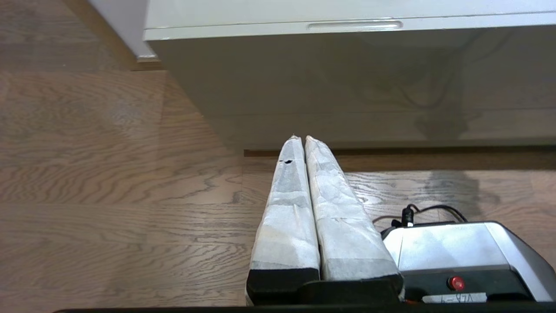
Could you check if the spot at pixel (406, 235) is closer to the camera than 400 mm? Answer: no
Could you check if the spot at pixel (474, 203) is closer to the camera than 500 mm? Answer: no
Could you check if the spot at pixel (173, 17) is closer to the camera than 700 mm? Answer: yes
